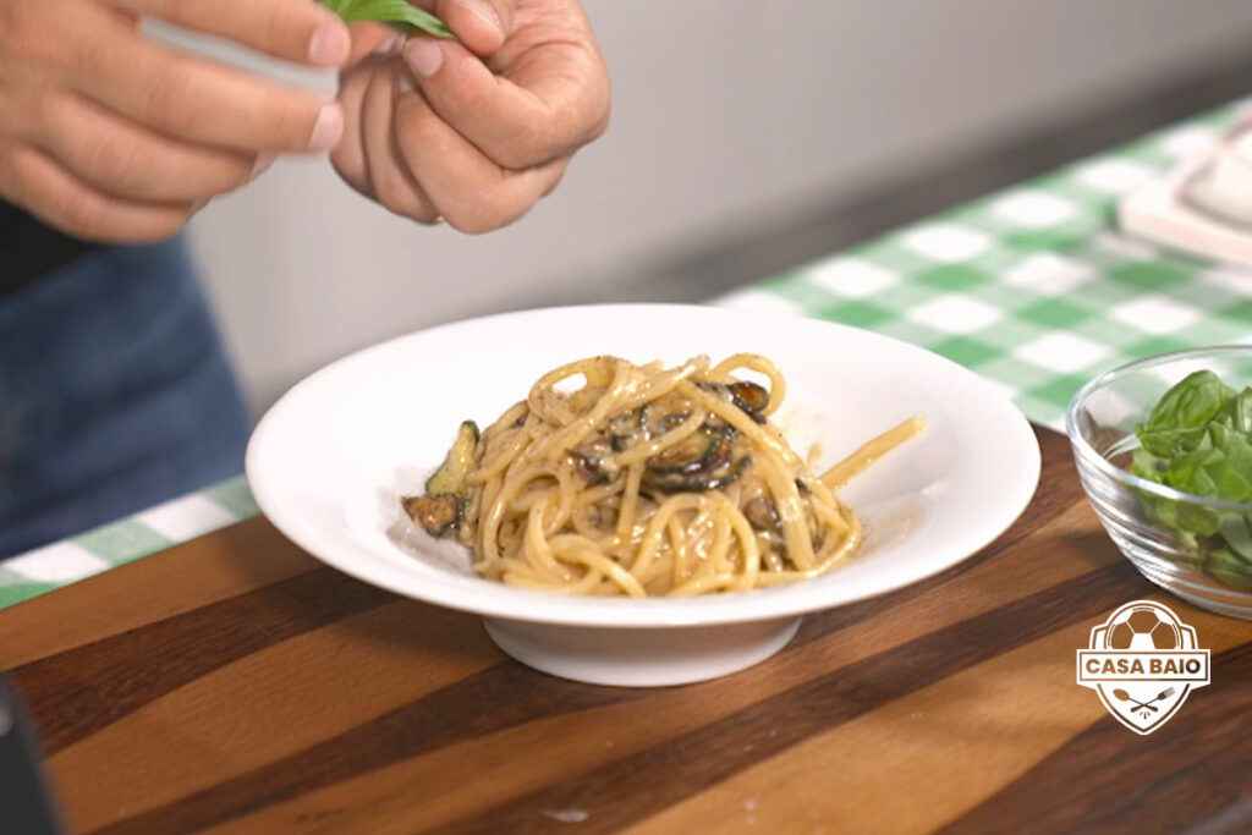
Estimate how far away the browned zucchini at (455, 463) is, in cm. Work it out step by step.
Edge pixels: (475, 422), (429, 495)
True size ≈ 2.6 cm
Size in pixels = √((475 − 429)² + (495 − 422)²) = 86 px
Focal length ≈ 3160 px
Distance = focal length × true size / size in pixels = 3160 × 2.6 / 86 = 95.5 cm
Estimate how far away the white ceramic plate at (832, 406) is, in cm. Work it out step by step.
Edge pixels: (250, 490), (1038, 490)
True size ≈ 23.4 cm
Size in pixels = 1038 − 250 = 788 px
Distance = focal length × true size / size in pixels = 3160 × 23.4 / 788 = 93.8 cm
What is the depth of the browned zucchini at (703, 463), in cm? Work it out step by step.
Edge pixels: (648, 491), (737, 431)
True size ≈ 3.1 cm
Size in pixels = √((737 − 648)² + (491 − 431)²) = 107 px
Distance = focal length × true size / size in pixels = 3160 × 3.1 / 107 = 91.6 cm
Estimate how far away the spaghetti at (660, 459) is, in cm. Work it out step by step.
Edge pixels: (456, 430), (919, 430)
True size ≈ 13.5 cm
Size in pixels = 919 − 456 = 463 px
Distance = focal length × true size / size in pixels = 3160 × 13.5 / 463 = 92.1 cm
